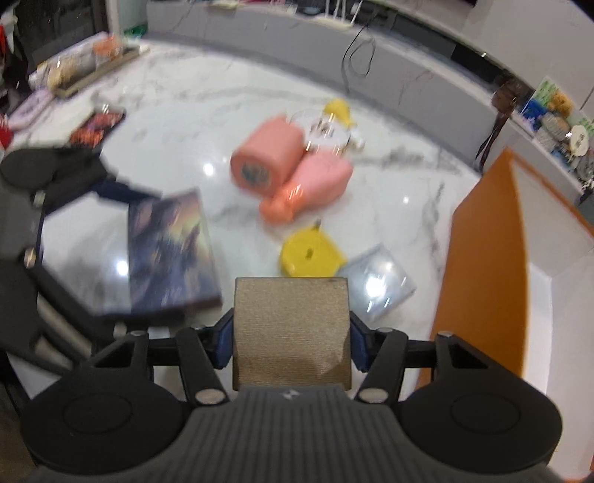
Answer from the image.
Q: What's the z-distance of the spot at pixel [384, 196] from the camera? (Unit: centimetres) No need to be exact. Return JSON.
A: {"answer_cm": 31}
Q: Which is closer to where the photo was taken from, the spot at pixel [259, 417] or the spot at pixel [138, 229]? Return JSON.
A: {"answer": "spot at pixel [259, 417]"}
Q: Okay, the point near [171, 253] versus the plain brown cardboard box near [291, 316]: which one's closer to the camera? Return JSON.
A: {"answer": "plain brown cardboard box"}
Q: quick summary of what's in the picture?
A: A black gripper holds a tan block over a white marble-look table with pink and yellow items, a clear block, a dark illustrated box and an open orange-sided box, with another black robot gripper on the left.
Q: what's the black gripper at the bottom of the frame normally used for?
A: It's used to grasp and hold objects so they can be picked up and moved.
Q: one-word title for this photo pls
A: Gripping
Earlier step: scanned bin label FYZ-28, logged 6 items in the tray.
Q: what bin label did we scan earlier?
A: FYZ-28
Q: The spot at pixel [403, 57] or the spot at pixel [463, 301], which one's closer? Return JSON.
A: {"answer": "spot at pixel [463, 301]"}
